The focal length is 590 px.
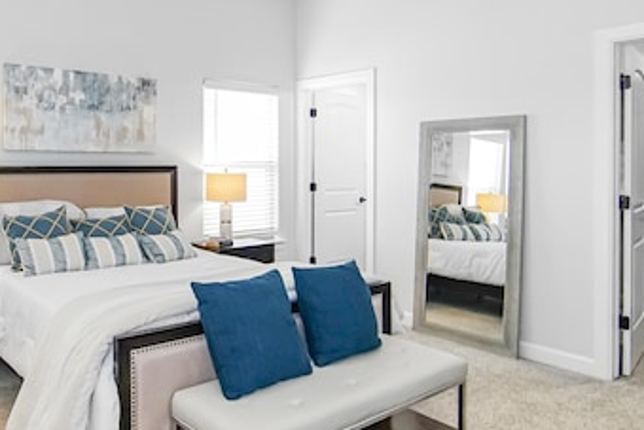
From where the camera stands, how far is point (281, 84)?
583 cm

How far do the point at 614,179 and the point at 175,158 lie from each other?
3.22 meters

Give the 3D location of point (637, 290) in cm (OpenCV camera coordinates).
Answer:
(211, 49, 456)

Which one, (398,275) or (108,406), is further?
(398,275)

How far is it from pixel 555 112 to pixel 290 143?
251 cm

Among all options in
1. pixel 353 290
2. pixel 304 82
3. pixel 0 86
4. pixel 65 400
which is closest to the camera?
pixel 65 400

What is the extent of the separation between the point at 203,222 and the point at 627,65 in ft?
11.1

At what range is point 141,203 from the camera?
460 cm

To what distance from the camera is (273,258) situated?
17.8 feet

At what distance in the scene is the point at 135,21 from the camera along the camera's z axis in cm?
459

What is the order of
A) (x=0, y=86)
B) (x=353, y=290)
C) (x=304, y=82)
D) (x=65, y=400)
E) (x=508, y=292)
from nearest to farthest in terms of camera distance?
(x=65, y=400) < (x=353, y=290) < (x=0, y=86) < (x=508, y=292) < (x=304, y=82)

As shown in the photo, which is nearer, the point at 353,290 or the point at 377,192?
the point at 353,290

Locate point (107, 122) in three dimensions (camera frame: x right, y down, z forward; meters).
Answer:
(-1.72, -0.74, 4.43)

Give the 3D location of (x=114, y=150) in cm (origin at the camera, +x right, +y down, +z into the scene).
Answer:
(-167, -51, 450)

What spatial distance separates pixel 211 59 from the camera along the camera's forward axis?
17.0ft

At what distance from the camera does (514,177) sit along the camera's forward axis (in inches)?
178

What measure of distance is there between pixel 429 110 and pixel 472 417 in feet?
8.00

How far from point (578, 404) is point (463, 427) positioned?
114 centimetres

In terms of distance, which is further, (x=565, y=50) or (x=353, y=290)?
(x=565, y=50)

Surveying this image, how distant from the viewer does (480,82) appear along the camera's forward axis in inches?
184

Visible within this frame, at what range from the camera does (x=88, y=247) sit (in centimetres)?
363

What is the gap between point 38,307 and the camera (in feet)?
9.30

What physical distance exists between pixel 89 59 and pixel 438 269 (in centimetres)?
325
